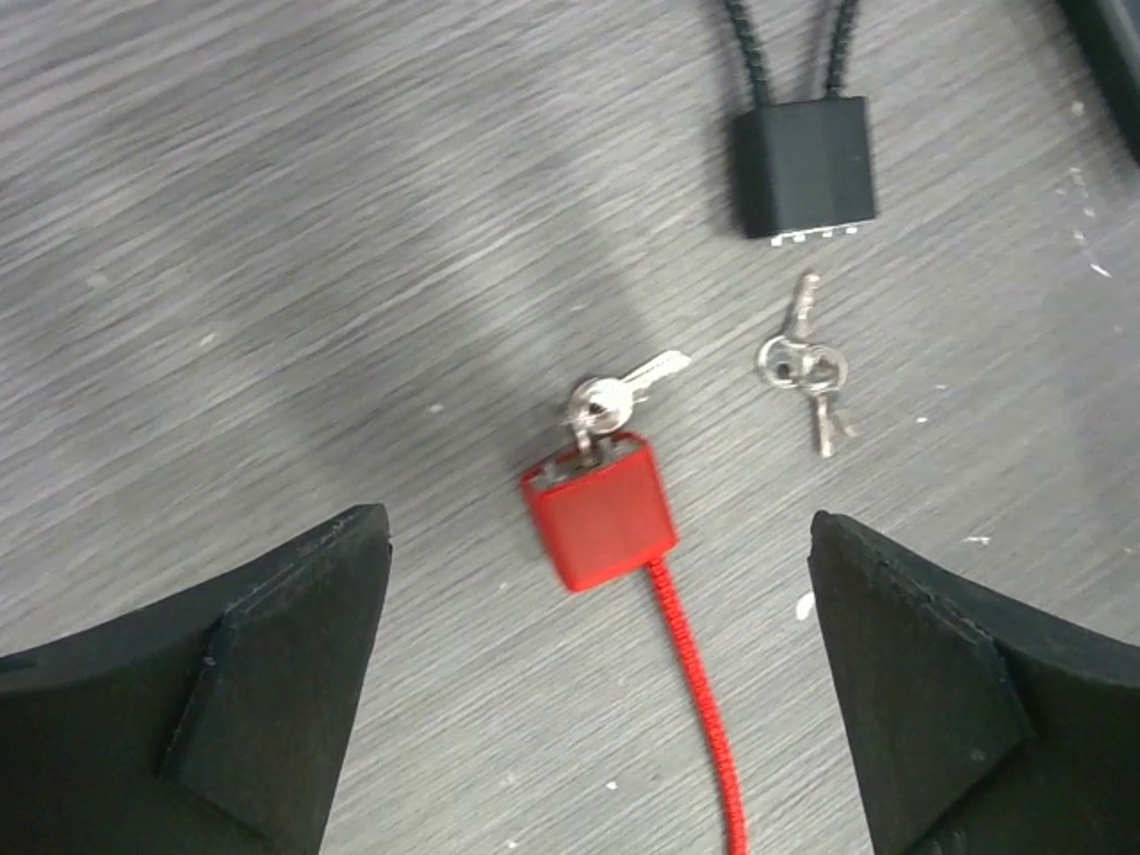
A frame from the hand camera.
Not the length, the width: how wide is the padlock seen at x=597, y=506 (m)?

Roughly 0.033 m.

